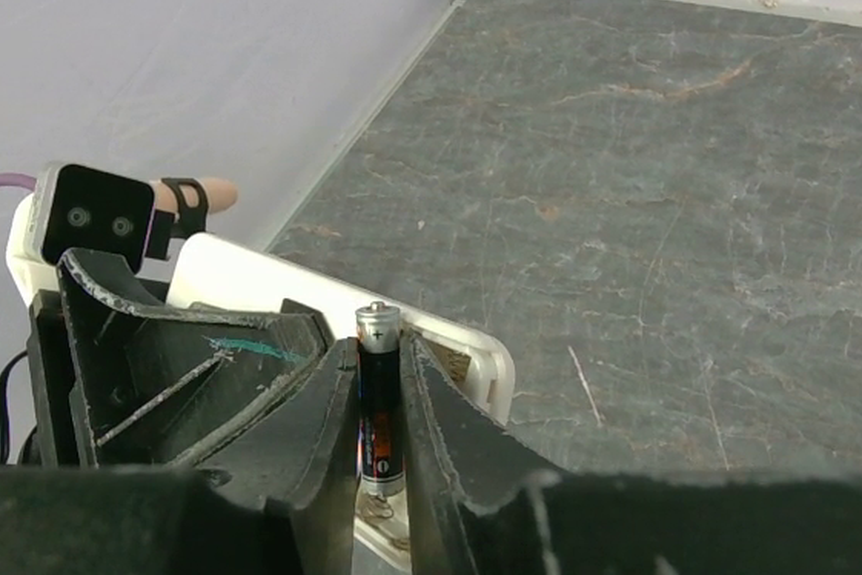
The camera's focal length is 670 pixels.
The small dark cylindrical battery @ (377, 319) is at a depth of 138 mm.
